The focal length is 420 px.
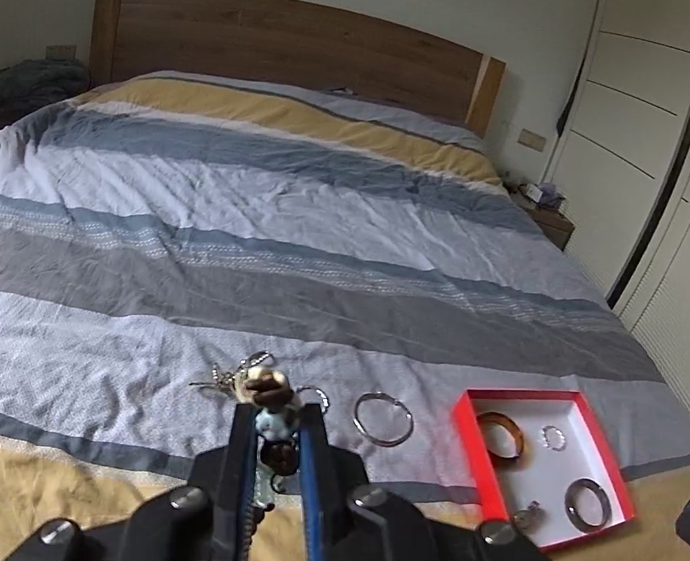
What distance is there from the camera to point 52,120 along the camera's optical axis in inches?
38.68

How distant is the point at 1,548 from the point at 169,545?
31.6 cm

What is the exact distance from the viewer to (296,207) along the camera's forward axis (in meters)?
0.855

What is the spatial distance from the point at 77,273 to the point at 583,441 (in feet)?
2.404

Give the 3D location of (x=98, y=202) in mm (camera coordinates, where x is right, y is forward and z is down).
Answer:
(-438, 661, -147)

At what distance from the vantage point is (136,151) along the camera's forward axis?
92.0cm

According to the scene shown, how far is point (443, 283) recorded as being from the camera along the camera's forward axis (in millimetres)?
754

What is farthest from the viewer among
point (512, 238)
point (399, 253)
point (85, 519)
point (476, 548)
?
point (512, 238)

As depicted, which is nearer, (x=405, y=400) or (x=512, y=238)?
(x=405, y=400)

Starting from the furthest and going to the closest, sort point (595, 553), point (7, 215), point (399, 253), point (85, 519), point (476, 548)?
point (399, 253) > point (7, 215) > point (595, 553) > point (85, 519) > point (476, 548)

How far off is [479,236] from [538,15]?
150.9cm

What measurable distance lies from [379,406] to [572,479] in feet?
0.908

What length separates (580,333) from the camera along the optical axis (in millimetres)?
761

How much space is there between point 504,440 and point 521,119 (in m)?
1.963

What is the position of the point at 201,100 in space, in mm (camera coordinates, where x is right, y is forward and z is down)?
(-471, 1300, -627)

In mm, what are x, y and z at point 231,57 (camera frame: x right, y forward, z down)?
(-449, 1591, -965)

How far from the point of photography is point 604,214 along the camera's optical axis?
1.686 m

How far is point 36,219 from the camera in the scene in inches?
22.29

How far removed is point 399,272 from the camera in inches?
29.25

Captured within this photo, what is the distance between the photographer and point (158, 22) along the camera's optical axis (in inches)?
57.06

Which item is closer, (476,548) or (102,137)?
(476,548)

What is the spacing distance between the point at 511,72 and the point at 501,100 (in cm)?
16.1

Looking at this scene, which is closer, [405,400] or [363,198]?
[405,400]
